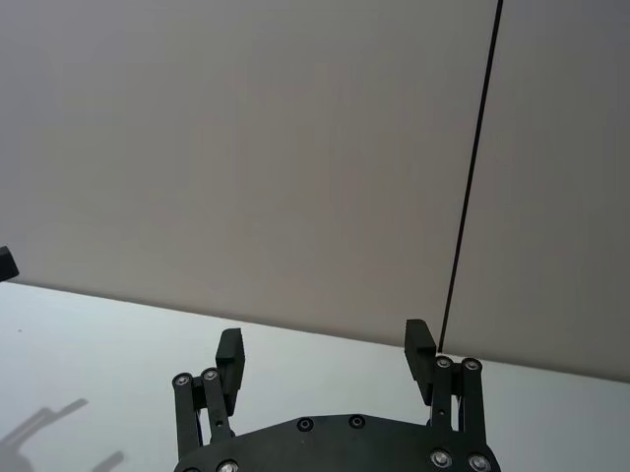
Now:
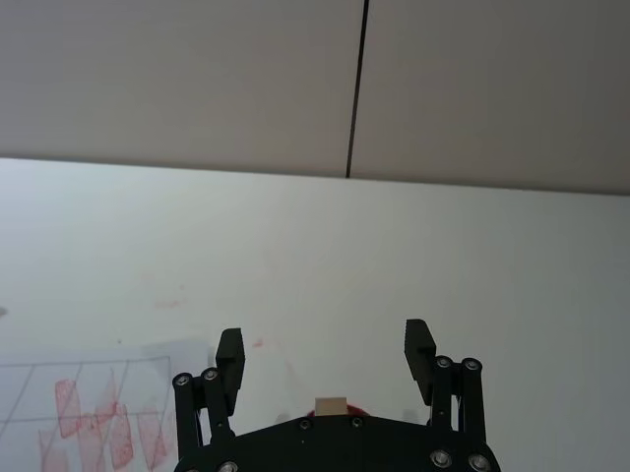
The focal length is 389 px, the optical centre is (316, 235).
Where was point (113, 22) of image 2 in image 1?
[249, 204]
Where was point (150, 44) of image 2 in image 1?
[273, 222]
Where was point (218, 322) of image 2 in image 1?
out of view
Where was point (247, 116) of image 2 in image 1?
[345, 285]
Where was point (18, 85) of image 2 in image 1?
[164, 243]
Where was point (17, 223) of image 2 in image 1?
[138, 363]
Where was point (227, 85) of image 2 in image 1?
[332, 258]
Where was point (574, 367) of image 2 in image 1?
out of view
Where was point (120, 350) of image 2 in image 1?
out of view
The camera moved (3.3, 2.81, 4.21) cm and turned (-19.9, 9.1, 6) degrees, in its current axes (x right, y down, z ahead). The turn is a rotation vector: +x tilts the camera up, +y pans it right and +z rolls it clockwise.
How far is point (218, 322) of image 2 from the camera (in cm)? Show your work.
In image 1: out of view, so can't triangulate
Depth by eye ~ 31.1 cm
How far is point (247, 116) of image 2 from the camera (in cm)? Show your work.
In image 1: (345, 285)
Lens distortion: small
With the camera's turn undone = (345, 285) rotated by (19.9, -9.1, -6) degrees = (280, 148)
Parallax in x = 280 - 247 = 33 px
Pixels from centre = 280 - 316 = -36 px
Depth = (focal length * move right - pixels from centre * move ahead) / parallax = (389 * 3.3 - (-36) * 4.21) / 33 = (1283.7 - (-151.56)) / 33 = 1435.26 / 33 = 43.5 cm
